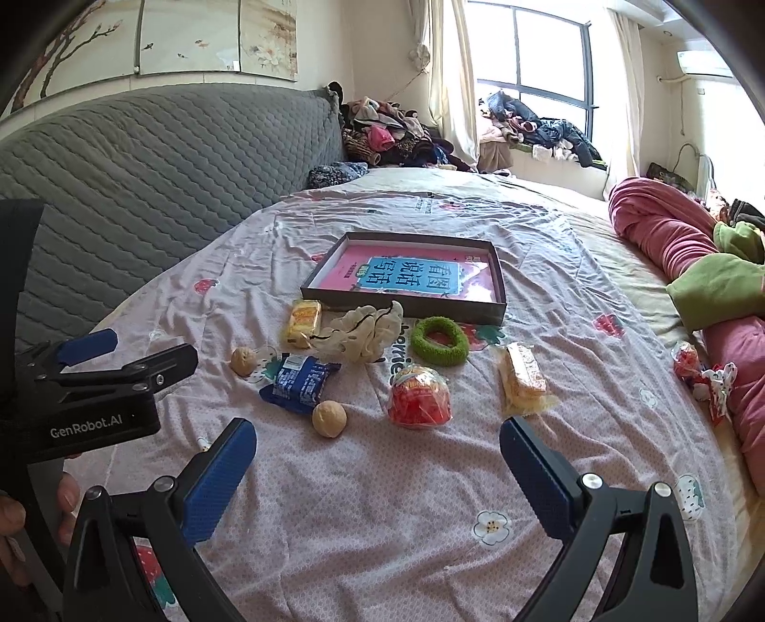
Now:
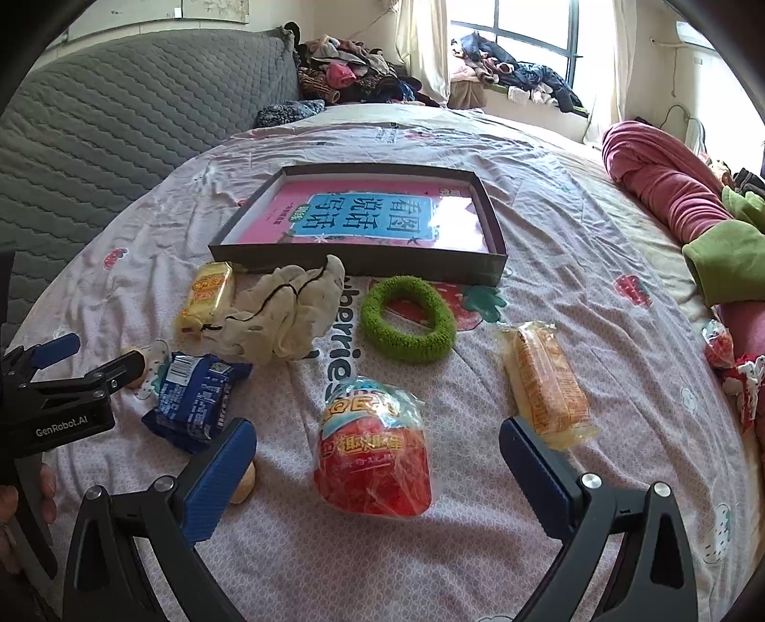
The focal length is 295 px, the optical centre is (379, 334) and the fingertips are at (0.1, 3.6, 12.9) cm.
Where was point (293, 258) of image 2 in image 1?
[364, 302]
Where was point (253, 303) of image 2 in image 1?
[344, 326]
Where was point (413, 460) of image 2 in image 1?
[442, 397]
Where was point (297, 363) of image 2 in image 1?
[371, 364]
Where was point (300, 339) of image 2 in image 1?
[376, 348]
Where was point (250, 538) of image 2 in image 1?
[340, 454]
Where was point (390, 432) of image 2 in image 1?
[431, 382]
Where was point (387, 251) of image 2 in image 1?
[427, 301]
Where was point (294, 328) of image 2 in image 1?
[374, 340]
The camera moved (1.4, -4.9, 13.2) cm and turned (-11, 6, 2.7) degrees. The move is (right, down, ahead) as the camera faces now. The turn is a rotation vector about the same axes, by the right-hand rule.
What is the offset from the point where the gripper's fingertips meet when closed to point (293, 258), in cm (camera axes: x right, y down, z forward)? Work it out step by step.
Match in image 1: (364, 302)
Lens distortion: too large to triangulate
Estimated depth ≈ 26.6 cm
Right of the camera ≈ -8.2 cm
Down from the camera ≈ -7.3 cm
Offset = (right, down, depth) - fingertips = (-8.2, -7.3, 26.6) - (0.1, 3.6, 12.9) = (-8.3, -10.9, 13.7) cm
Is that point where the fingertips would close? no
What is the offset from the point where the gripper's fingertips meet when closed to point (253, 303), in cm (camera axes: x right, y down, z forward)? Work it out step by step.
Match in image 1: (344, 326)
Lens distortion: too large to triangulate
Estimated depth ≈ 20.6 cm
Right of the camera ≈ -9.5 cm
Down from the camera ≈ -2.4 cm
Offset = (right, down, depth) - fingertips = (-9.5, -2.4, 20.6) - (0.1, 3.6, 12.9) = (-9.6, -6.0, 7.7) cm
Is that point where the fingertips would close? no
